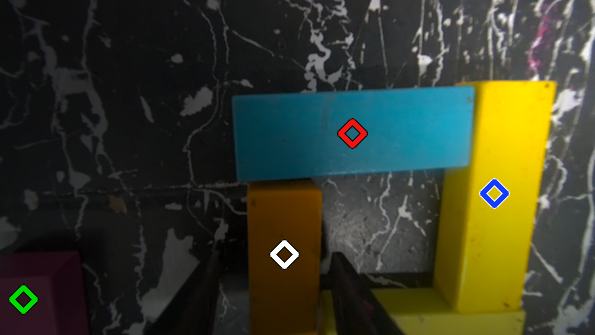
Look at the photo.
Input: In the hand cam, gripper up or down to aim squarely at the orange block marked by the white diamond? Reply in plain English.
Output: Nudge it up.
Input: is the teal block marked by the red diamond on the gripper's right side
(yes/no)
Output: yes
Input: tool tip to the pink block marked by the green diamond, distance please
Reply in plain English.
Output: About 3.7 inches from the pink block marked by the green diamond.
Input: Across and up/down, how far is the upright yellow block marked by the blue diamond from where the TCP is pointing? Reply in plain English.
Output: About 3.3 inches right and 1.2 inches up.
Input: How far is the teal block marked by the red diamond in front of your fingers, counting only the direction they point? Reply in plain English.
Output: Roughly 0.4 inches.
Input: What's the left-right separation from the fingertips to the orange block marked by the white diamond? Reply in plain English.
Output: 0.1 inches right, approximately.
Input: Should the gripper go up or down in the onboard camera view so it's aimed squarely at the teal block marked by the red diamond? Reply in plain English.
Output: Up, toward the teal block marked by the red diamond.
